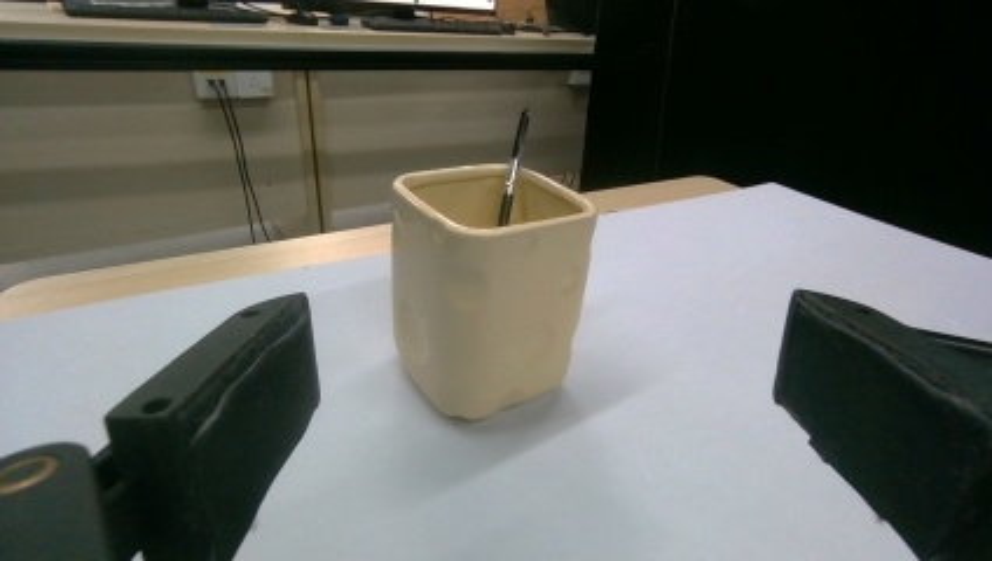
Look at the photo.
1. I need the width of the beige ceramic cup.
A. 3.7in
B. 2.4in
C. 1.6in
A
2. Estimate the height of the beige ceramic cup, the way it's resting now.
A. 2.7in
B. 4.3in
B
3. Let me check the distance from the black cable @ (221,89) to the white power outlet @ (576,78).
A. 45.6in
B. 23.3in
A
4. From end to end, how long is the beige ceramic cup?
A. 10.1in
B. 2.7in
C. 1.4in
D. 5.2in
D
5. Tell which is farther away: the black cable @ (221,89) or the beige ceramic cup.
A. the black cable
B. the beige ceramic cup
A
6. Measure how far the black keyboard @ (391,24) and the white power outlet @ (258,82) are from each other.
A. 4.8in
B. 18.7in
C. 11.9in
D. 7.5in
B
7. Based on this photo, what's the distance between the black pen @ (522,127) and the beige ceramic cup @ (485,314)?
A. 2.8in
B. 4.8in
B
